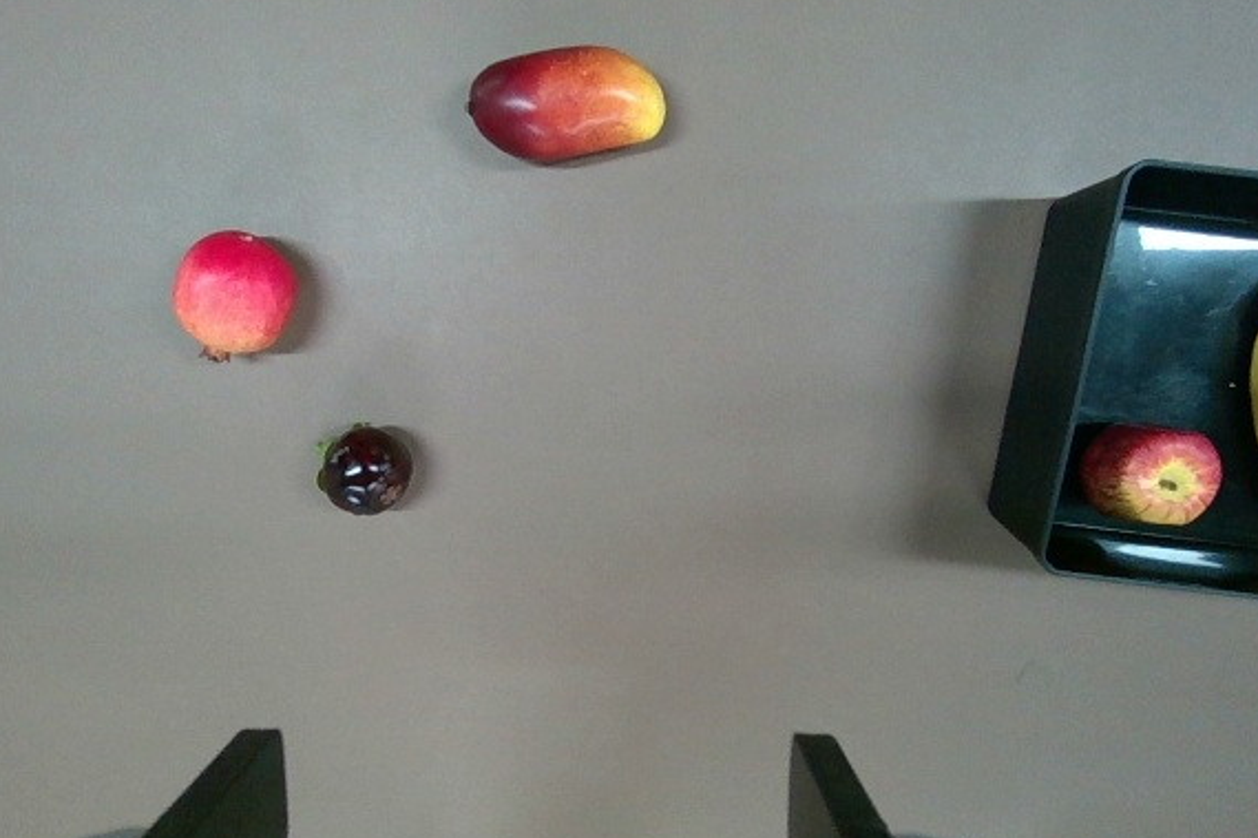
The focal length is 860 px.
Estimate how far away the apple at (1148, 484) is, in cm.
54.6
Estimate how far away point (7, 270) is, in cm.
60.5
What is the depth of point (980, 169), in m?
0.568
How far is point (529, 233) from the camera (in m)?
0.587
